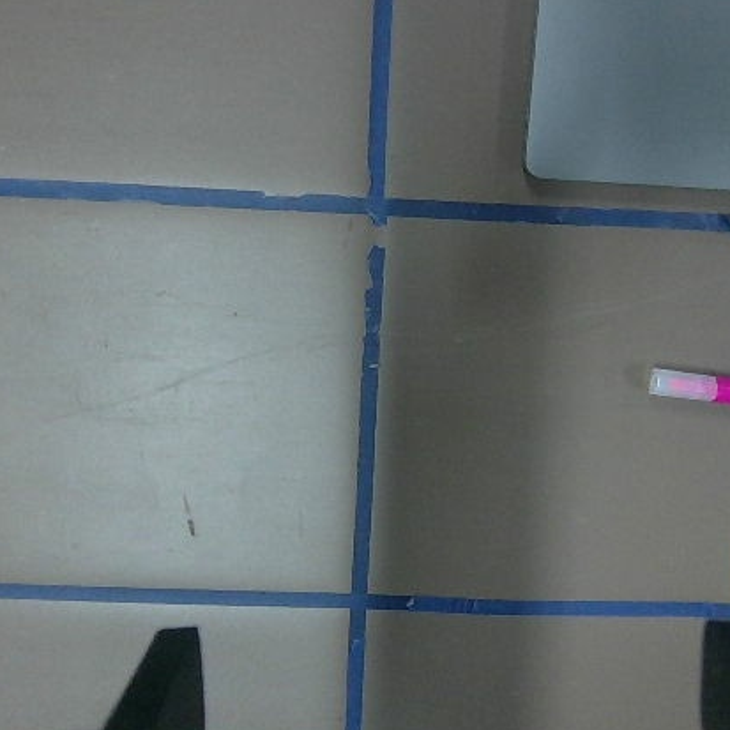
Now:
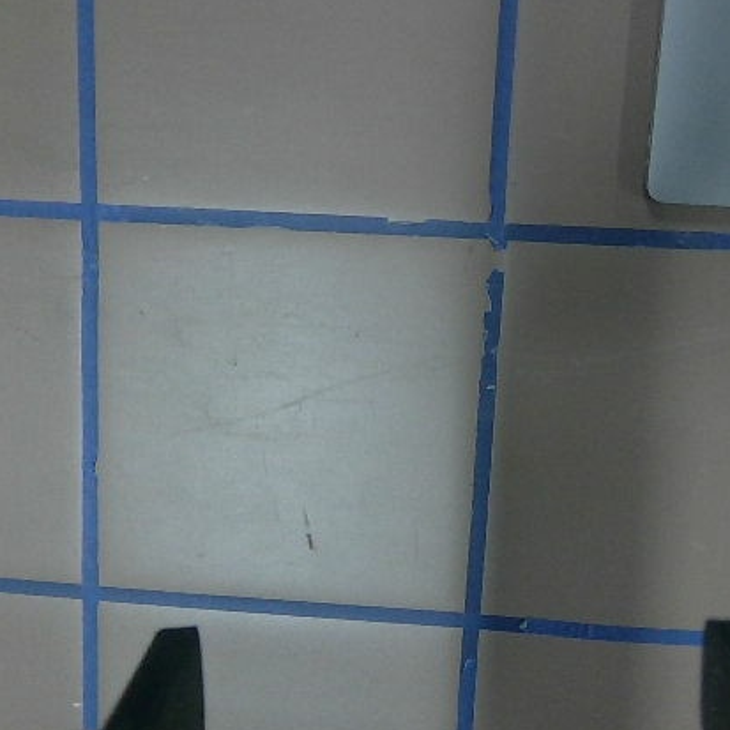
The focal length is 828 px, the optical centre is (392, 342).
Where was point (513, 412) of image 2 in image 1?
[396, 391]
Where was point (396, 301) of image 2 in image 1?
[275, 279]
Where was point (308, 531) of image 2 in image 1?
[189, 517]
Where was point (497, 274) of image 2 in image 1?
[378, 251]
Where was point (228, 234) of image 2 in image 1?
[95, 209]
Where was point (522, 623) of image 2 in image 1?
[408, 601]
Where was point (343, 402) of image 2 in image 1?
[222, 383]
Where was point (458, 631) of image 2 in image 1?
[345, 612]
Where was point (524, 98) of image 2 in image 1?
[401, 69]
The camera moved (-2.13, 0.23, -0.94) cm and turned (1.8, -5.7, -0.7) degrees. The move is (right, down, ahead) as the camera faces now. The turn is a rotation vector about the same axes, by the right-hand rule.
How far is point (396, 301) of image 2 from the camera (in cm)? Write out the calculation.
In image 1: (275, 279)
Lens distortion: small
With the camera's turn undone = (275, 279) rotated by (-1.8, 5.7, 0.7) degrees = (359, 305)
Disparity in x = 359 - 396 = -37 px
Pixels from centre = 359 - 392 = -33 px
Depth = (focal length · move right - pixels from centre · move ahead) / disparity = (828 · (-2.13) - (-33) · (-0.94)) / (-37) = (-1763.64 - 31.02) / (-37) = -1794.66 / (-37) = 48.5 cm
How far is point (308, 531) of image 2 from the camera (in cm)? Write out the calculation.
In image 1: (189, 517)
Lens distortion: small
With the camera's turn undone = (189, 517) rotated by (-1.8, 5.7, 0.7) degrees = (271, 539)
Disparity in x = 271 - 308 = -37 px
Pixels from centre = 271 - 392 = -121 px
Depth = (focal length · move right - pixels from centre · move ahead) / disparity = (828 · (-2.13) - (-121) · (-0.94)) / (-37) = (-1763.64 - 113.74) / (-37) = -1877.38 / (-37) = 50.7 cm
